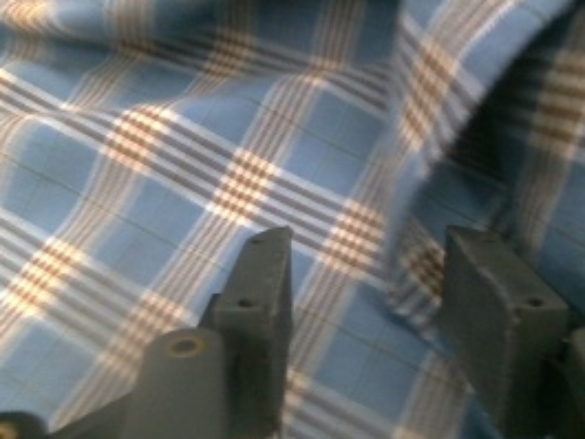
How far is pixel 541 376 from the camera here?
0.234 ft

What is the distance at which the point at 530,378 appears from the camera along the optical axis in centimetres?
7.1

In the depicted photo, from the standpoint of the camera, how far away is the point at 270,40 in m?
0.175

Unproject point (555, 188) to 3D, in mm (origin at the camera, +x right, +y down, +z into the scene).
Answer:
(58, -7, 102)

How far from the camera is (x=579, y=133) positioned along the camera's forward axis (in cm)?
10.3

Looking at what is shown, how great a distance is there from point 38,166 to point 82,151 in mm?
15

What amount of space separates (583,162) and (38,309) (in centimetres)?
13.9

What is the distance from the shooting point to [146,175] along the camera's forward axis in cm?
15.6

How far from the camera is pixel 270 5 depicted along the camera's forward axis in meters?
0.172

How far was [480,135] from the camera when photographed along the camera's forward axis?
0.413 ft

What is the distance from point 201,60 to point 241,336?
0.437ft

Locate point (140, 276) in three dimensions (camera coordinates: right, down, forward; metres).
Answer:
(-0.042, 0.016, 0.135)

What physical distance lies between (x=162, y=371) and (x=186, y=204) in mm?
88

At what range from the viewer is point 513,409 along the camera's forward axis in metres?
0.073

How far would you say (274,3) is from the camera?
171 millimetres

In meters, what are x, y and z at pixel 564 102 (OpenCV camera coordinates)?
(0.067, -0.029, 0.115)

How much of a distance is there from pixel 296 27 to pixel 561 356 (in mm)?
141

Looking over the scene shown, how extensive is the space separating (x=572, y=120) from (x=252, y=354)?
3.54 inches
